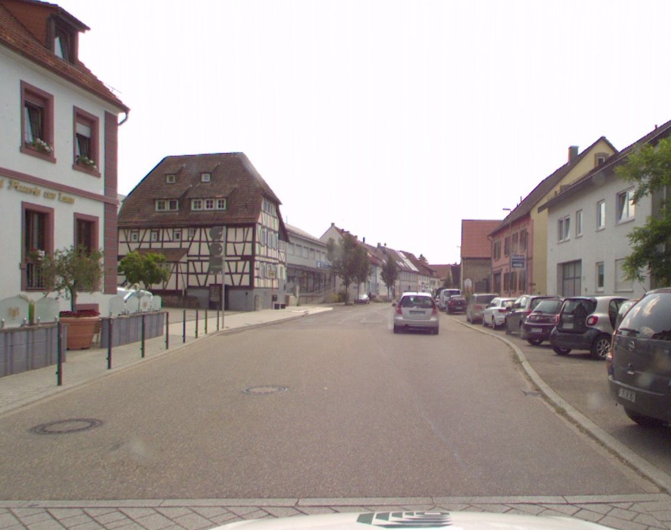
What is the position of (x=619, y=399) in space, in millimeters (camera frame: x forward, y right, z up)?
(5588, 2997, -1394)

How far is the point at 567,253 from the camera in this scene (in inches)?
1221

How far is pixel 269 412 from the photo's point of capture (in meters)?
7.40

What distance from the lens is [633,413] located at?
235 inches

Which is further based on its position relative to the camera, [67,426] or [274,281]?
[274,281]

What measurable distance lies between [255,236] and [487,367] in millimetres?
32930

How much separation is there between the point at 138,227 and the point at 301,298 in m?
25.5

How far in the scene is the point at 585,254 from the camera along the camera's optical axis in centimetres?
2790

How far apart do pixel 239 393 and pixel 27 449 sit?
3.36 m

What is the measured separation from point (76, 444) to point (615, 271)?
77.0ft

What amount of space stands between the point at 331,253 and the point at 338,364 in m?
58.4

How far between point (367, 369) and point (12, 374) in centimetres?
644

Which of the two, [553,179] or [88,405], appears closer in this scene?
[88,405]

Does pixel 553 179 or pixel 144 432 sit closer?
pixel 144 432

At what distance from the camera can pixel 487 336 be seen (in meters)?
21.2

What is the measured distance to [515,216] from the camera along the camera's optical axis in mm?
45392

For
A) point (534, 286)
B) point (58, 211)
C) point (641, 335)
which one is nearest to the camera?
point (641, 335)

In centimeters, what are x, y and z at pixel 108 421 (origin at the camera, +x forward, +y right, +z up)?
(704, -267, -186)

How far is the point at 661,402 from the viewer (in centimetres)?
488

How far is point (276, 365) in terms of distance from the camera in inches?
489

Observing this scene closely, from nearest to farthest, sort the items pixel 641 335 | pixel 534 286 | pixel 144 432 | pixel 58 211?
pixel 641 335 → pixel 144 432 → pixel 58 211 → pixel 534 286

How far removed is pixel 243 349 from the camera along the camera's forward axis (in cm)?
1606

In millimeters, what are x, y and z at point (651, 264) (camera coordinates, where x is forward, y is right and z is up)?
(17631, 10447, 14)
